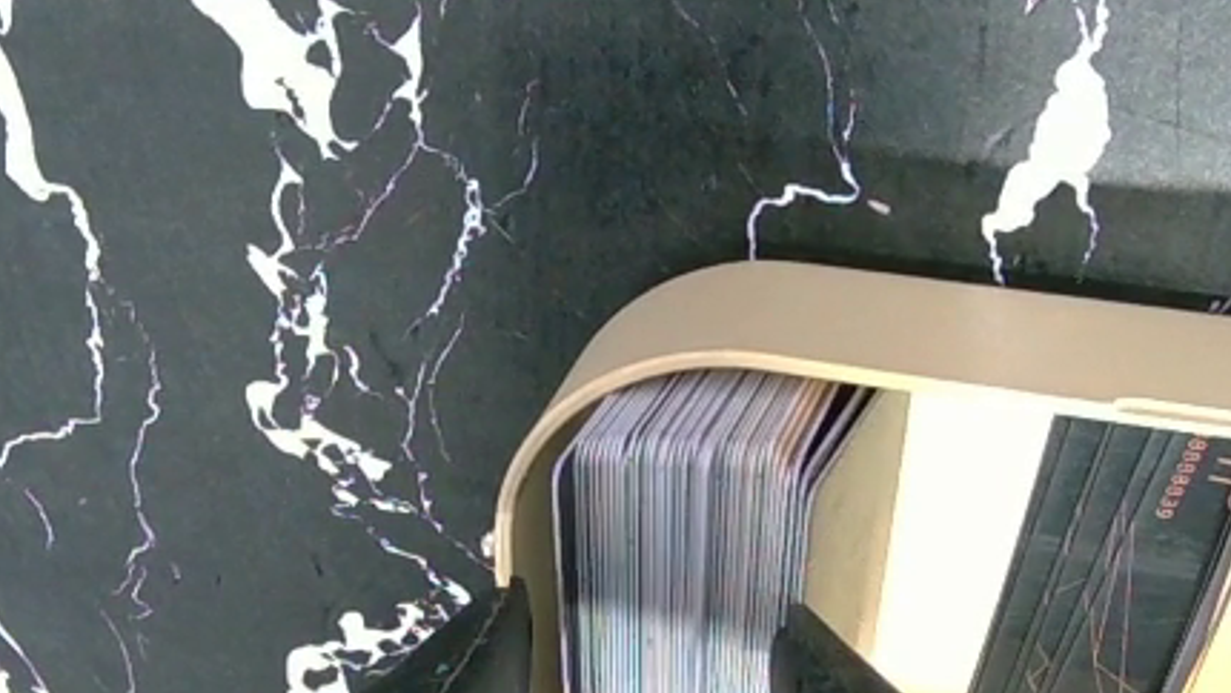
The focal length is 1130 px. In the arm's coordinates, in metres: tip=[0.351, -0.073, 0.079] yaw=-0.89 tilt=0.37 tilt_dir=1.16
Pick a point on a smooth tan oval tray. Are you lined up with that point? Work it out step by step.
Smooth tan oval tray: pixel (1129, 365)
Where the gripper would land: (647, 616)
Offset right in the image ≈ 0.059 m
Offset up in the image ≈ 0.030 m
Image right, in the arm's axes = (cos(yaw), sin(yaw)) = (cos(-0.89), sin(-0.89)) = (0.629, -0.777)
Image up, in the arm's axes = (-sin(yaw), cos(yaw)) = (0.777, 0.629)
Move = offset right × image right + offset up × image up = 0.059 × (0.629, -0.777) + 0.030 × (0.777, 0.629) = (0.060, -0.027) m
Target = tip + move = (0.351, -0.073) + (0.060, -0.027) = (0.411, -0.100) m
Length of the move = √(0.060² + (-0.027)²) = 0.066 m
Lined up (within 0.02 m)? 0.066 ≥ 0.02, so no
